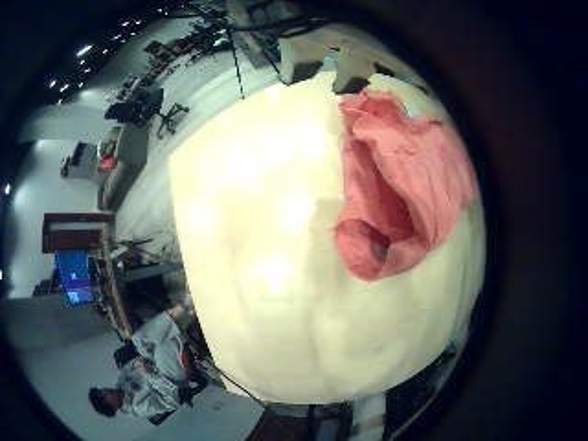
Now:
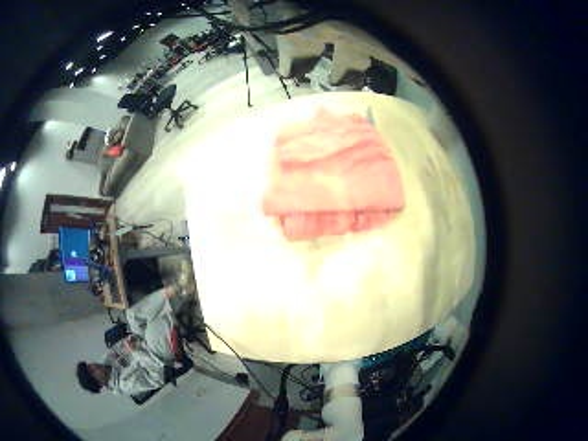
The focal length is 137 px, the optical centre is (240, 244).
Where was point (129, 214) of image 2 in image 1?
[129, 228]
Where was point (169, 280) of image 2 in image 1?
[175, 295]
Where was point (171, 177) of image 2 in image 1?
[168, 186]
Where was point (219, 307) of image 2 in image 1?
[232, 357]
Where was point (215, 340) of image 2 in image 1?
[230, 385]
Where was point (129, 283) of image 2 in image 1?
[134, 301]
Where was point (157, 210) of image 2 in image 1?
[156, 222]
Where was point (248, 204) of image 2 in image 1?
[264, 228]
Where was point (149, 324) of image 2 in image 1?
[158, 348]
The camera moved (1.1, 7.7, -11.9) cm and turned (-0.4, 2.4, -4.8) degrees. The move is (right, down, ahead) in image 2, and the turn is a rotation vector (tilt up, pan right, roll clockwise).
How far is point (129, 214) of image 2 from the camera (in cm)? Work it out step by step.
In image 1: (129, 228)
Lens distortion: too large to triangulate
Depth by eye ≈ 225.5 cm
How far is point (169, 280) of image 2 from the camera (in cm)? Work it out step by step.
In image 1: (175, 295)
Lens distortion: small
With the camera's turn undone = (175, 295) rotated by (0.4, -2.4, 4.8) degrees = (164, 289)
Shift in y = 289 − 280 = 9 px, too small to triangulate
Depth by eye ≈ 160.9 cm
